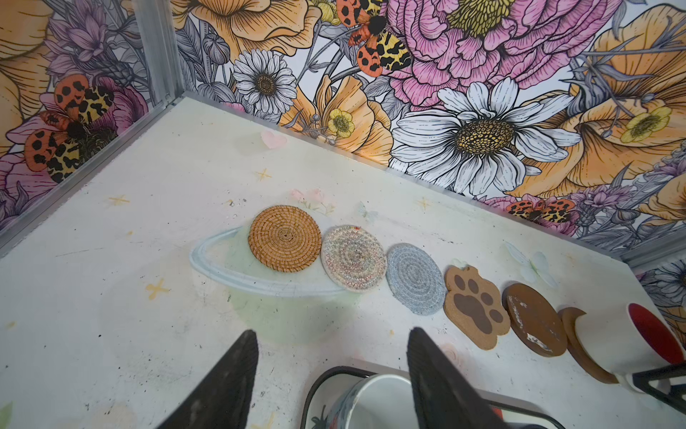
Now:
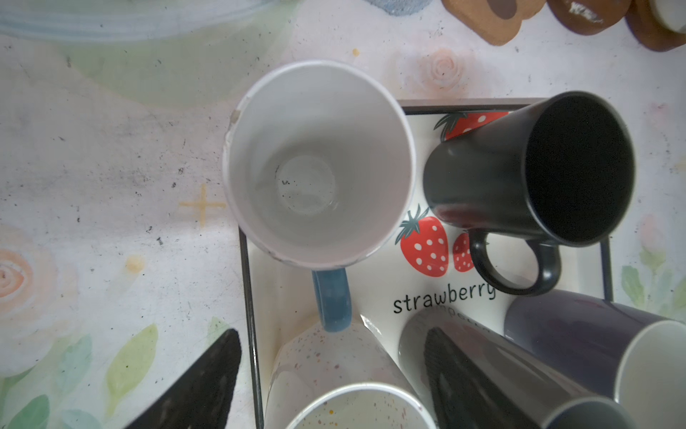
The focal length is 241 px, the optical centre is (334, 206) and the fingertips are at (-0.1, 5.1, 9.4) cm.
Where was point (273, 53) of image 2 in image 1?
[342, 320]
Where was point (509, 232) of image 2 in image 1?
out of view
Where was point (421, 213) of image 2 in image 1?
out of view
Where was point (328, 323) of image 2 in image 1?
out of view
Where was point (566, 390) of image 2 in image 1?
out of view
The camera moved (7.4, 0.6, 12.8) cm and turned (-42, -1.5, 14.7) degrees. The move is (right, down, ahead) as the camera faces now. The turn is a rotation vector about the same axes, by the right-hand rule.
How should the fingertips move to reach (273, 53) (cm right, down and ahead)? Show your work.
In image 1: (342, 320)
Lens distortion: small
Without the rotation = (342, 320) rotated by (42, 1.5, -14.7) degrees = (352, 129)
Disparity in x = 352 - 273 = 79 px
Pixels from centre = 352 - 334 = 18 px
Depth = (focal length * move right - pixels from centre * move ahead) / disparity = (241 * 7.4 - 18 * 12.8) / 79 = (1783.4 - 230.4) / 79 = 1553 / 79 = 19.7 cm
Right of the camera: about -5.0 cm
Down from the camera: about -11.7 cm
From the fingertips = (right, down, depth) - fingertips = (-5.0, -11.7, 19.7) - (-0.1, 5.1, 9.4) = (-4.9, -16.8, 10.3) cm
Would the fingertips close on that exact spot? no
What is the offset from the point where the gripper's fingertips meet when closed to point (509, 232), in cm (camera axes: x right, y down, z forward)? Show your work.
In image 1: out of view, so can't triangulate
Estimated depth: about 15.8 cm
Right of the camera = (x - centre x) * depth / focal length = (509 - 334) * 15.8 / 241 = 11.5 cm
Down from the camera = (y - centre y) * depth / focal length = (232 - 206) * 15.8 / 241 = 1.7 cm
From the fingertips = (right, down, depth) - fingertips = (11.5, 1.7, 15.8) - (-0.1, 5.1, 9.4) = (11.6, -3.4, 6.4) cm
Would the fingertips close on that exact spot? no
